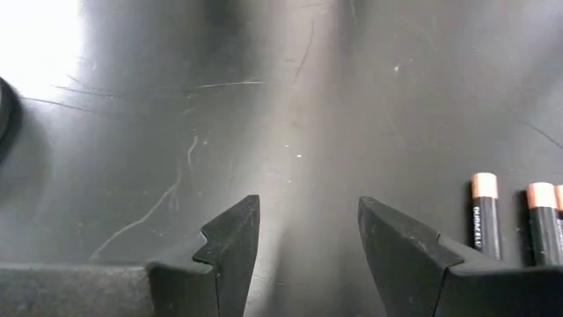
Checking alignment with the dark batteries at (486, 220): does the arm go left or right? Right.
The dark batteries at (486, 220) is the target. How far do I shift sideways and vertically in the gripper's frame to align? Right 91 mm and down 20 mm.
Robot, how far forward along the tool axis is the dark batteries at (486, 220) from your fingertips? About 27 mm.
